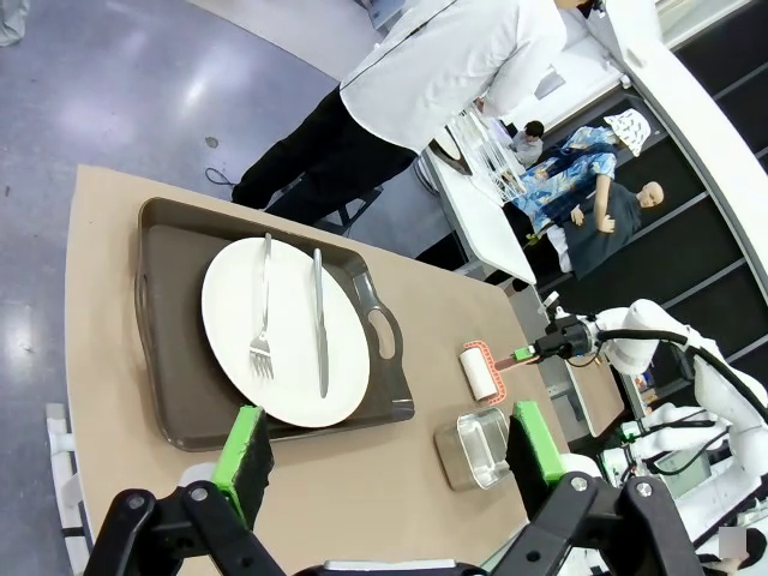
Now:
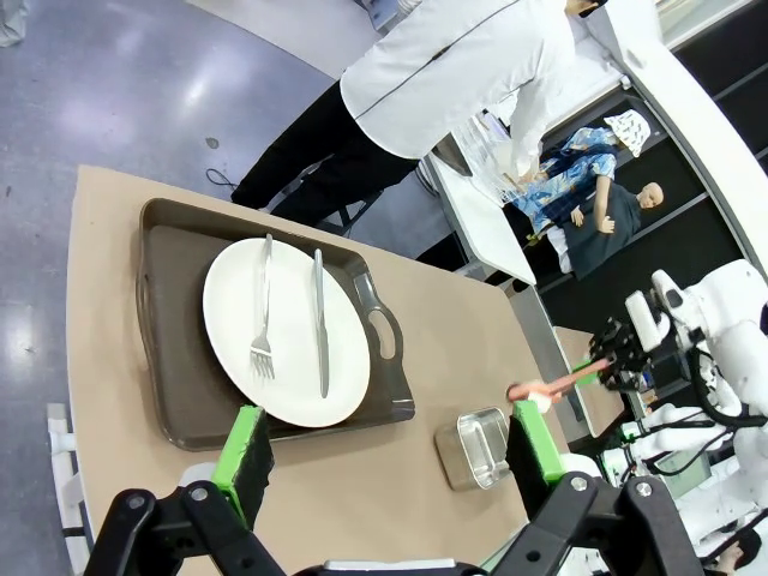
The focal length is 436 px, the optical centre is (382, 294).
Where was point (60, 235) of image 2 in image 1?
[60, 235]
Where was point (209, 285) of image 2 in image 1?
[208, 284]
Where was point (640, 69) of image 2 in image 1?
[639, 68]
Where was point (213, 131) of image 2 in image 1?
[213, 131]
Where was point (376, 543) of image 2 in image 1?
[375, 543]
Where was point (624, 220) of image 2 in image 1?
[624, 219]
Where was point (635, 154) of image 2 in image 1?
[635, 153]
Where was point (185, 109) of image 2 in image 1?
[185, 109]
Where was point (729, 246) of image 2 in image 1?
[728, 245]
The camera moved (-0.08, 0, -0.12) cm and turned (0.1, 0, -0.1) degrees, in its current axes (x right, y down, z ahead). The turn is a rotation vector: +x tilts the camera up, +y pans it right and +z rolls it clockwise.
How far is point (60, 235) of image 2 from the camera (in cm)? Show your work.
In image 1: (60, 235)
Lens distortion: too large to triangulate
Depth by eye ≈ 100.5 cm
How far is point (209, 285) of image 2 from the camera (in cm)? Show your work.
In image 1: (208, 284)
Lens distortion: too large to triangulate
Depth by eye ≈ 45.9 cm
